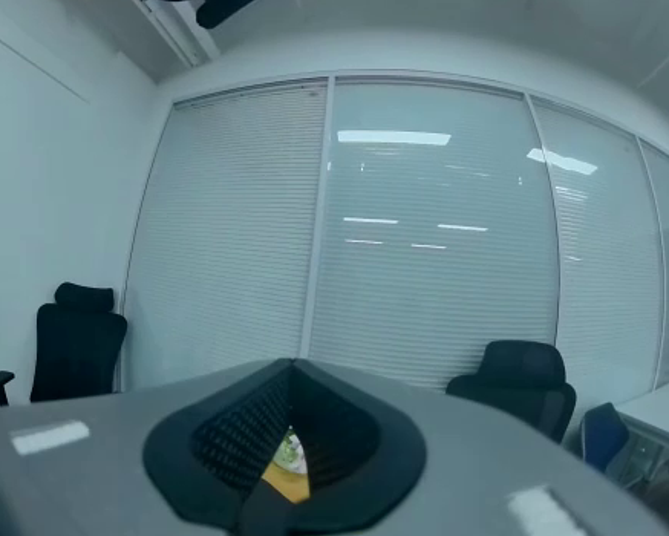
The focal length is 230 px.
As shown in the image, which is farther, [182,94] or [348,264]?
[182,94]

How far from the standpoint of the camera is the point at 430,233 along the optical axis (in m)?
0.939

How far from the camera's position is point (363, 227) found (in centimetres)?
96.2

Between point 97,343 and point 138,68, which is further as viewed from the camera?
point 138,68

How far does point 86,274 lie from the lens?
926mm

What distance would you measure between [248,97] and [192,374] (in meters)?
1.563

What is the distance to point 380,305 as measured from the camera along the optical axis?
36.75 inches

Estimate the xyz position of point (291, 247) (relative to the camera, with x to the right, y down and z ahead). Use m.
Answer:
(-0.183, -0.089, 0.981)

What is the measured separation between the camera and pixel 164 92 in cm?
113.0

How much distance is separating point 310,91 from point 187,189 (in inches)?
34.30

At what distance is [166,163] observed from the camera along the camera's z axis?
3.543 ft

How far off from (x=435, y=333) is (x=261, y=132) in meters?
1.251

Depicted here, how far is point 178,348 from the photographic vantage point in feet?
3.199

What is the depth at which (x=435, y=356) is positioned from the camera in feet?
2.958

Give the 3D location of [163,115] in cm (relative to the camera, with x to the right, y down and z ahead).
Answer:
(-113.8, -104.3, 110.6)

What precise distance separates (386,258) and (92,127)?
1.840m

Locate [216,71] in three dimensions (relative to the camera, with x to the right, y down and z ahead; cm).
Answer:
(-74.5, -133.0, 110.4)

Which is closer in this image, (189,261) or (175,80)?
(189,261)

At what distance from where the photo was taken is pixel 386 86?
1016 mm

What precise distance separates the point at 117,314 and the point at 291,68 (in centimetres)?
176.8

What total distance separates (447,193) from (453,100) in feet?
1.796
